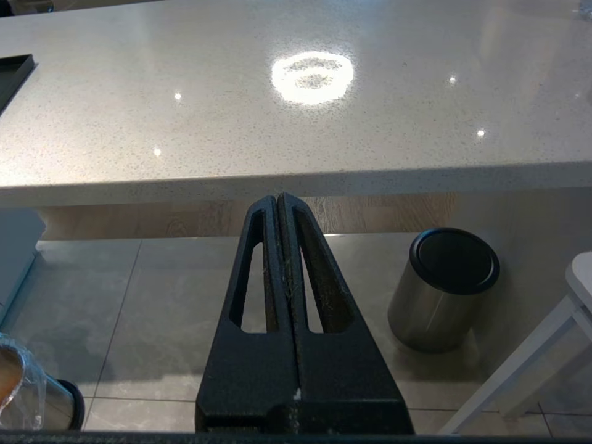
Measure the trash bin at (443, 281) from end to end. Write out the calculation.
Actual span ≈ 35.5 cm
Endpoints: (408, 346), (469, 233)
Span in the image = √((469 − 408)² + (346 − 233)²) = 128 px
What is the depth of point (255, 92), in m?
0.562
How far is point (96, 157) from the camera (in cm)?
50.3
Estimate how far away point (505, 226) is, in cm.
95.3
